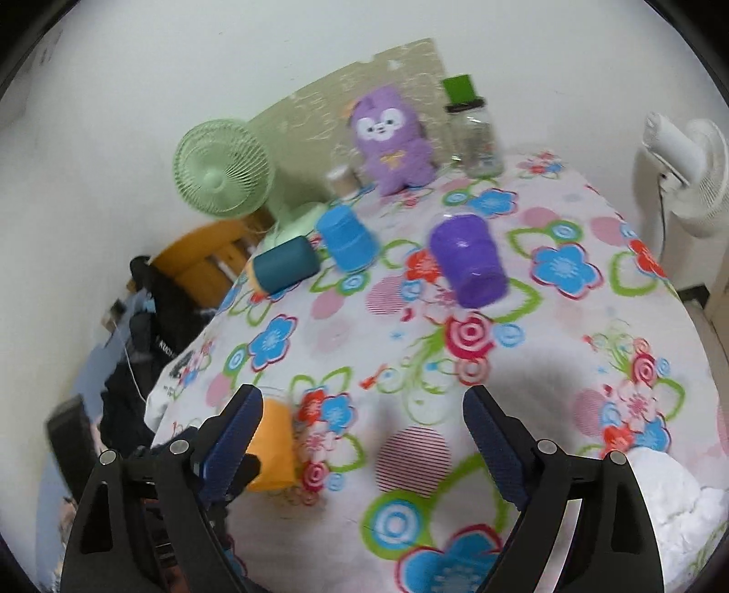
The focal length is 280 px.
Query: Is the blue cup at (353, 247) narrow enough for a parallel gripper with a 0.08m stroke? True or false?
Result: true
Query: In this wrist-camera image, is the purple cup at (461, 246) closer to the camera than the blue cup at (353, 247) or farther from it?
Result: closer
